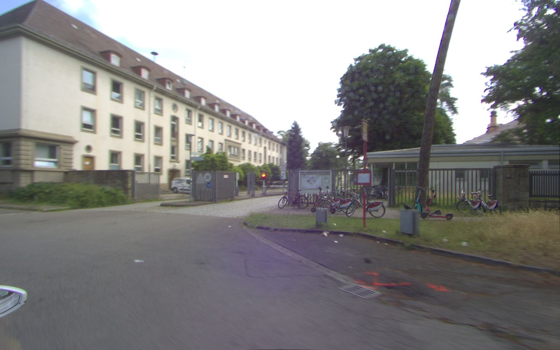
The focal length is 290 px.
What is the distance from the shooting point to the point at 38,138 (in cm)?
2225

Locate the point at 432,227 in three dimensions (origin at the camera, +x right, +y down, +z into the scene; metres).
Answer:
(5.04, 1.50, 9.48)

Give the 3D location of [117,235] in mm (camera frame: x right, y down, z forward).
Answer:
(-4599, 1510, 8089)

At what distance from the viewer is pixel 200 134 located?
42.8m

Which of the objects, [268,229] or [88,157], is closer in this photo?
[268,229]

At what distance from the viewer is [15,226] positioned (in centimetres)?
917

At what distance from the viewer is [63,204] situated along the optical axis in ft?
57.3

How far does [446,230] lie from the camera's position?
8.83m

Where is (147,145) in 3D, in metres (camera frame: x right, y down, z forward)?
(-15.28, -3.90, 32.88)

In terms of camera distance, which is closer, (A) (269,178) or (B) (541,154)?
(B) (541,154)

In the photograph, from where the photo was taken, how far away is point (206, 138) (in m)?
44.3

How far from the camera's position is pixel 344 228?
9216mm

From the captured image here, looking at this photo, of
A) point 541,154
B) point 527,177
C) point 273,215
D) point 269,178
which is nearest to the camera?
point 273,215

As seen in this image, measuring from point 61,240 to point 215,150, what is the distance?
40.4m

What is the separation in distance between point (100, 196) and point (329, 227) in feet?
56.5

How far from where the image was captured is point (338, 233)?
8.76m

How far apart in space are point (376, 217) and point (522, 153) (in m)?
17.0

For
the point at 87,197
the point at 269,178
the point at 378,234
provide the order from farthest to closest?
1. the point at 269,178
2. the point at 87,197
3. the point at 378,234

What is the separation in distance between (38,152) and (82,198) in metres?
8.64

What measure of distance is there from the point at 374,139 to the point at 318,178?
65.4ft

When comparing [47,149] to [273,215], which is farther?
[47,149]

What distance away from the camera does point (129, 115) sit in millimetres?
30497

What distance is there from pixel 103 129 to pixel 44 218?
1911 cm
